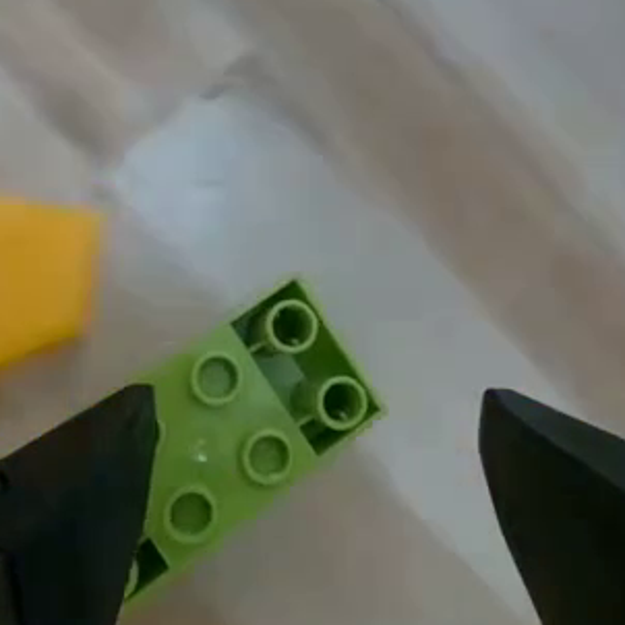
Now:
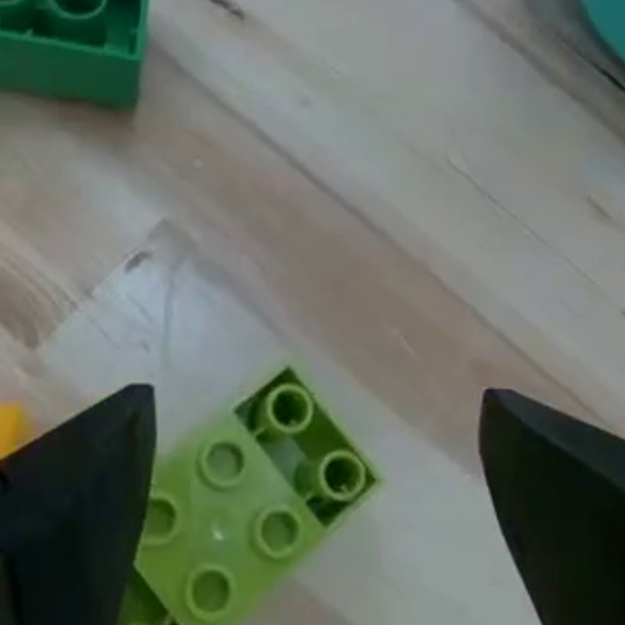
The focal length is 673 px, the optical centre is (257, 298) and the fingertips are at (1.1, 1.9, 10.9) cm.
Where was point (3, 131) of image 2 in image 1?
out of view
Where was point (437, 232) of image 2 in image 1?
[535, 105]
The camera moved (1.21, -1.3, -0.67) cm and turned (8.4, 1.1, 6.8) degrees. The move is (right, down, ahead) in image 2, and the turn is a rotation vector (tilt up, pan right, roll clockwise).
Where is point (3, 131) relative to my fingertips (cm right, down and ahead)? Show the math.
Match in image 1: out of view, so can't triangulate
Estimated depth ≈ 16.0 cm
Right of the camera = (x - centre x) · depth / focal length = (3 - 257) · 16.0 / 673 = -6.0 cm
Down from the camera = (y - centre y) · depth / focal length = (131 - 298) · 16.0 / 673 = -4.0 cm
From the fingertips = (right, down, depth) - fingertips = (-6.0, -4.0, 16.0) - (1.1, 1.9, 10.9) = (-7.1, -5.9, 5.1) cm
Is that point where the fingertips would close? no
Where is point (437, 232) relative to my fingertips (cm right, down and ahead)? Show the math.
Match in image 1: (535, 105)
Lens distortion: small
Without the rotation = (535, 105) rotated by (-8.4, -1.1, -6.8) degrees = (493, 180)
Shift in x = 493 - 437 = 56 px
Pixels from centre = 493 - 257 = 236 px
Depth = (focal length · move right - pixels from centre · move ahead) / shift = (673 · 1.21 - 236 · (-0.67)) / 56 = (814.33 - (-158.12)) / 56 = 972.45 / 56 = 17.4 cm
Right of the camera = (x - centre x) · depth / focal length = (437 - 257) · 17.4 / 673 = 4.7 cm
Down from the camera = (y - centre y) · depth / focal length = (232 - 298) · 17.4 / 673 = -1.7 cm
From the fingertips = (right, down, depth) - fingertips = (4.7, -1.7, 17.4) - (1.1, 1.9, 10.9) = (3.6, -3.6, 6.5) cm
Is that point where the fingertips would close? no
